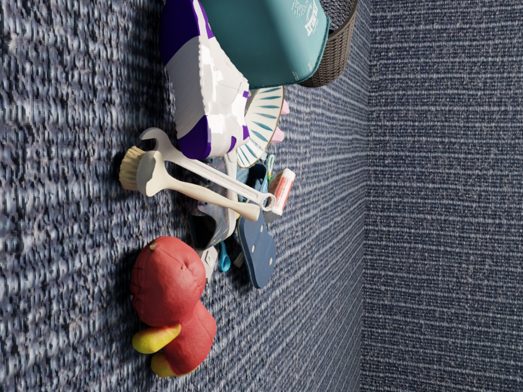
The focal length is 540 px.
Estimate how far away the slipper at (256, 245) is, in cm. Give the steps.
Edges: (242, 217), (262, 287)
True span parallel to the image plane ~ 14.8 cm
Span in pixels = sqrt((262 - 242)**2 + (287 - 217)**2) = 73 px
Depth = focal length * true span / span in pixels = 540 * 14.8 / 73 = 109.5 cm
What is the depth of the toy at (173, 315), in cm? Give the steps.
Edges: (171, 236), (175, 377)
True span parallel to the image plane ~ 19.7 cm
Span in pixels = sqrt((175 - 171)**2 + (377 - 236)**2) = 141 px
Depth = focal length * true span / span in pixels = 540 * 19.7 / 141 = 75.4 cm
